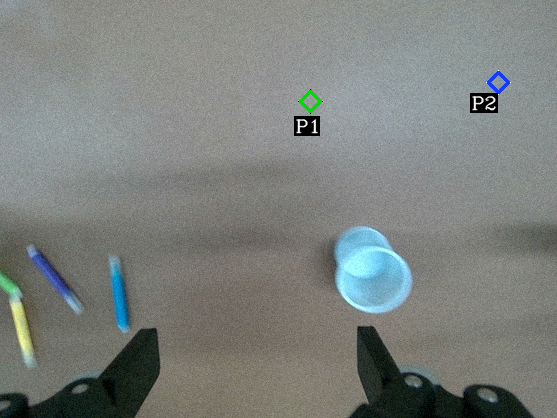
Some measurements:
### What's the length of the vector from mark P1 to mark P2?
Approx. 25.0cm

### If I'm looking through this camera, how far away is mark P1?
Approx. 47.7cm

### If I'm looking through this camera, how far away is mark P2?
Approx. 44.5cm

